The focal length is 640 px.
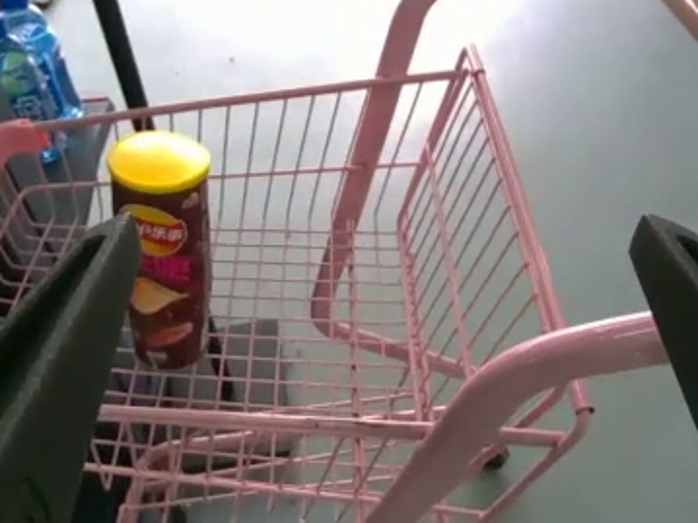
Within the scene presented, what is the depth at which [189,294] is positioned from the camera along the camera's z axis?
1.435ft

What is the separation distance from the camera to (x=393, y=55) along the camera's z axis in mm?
503

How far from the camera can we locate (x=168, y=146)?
1.286 feet

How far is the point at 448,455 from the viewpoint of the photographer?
284 mm

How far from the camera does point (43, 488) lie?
8.1 centimetres

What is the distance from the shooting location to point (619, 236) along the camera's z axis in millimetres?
1344

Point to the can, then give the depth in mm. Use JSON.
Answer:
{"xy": [162, 249], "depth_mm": 399}

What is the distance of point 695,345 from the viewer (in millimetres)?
101

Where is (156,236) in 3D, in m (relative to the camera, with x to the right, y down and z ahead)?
(-0.119, -0.015, 0.391)

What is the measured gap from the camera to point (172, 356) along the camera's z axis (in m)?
0.477
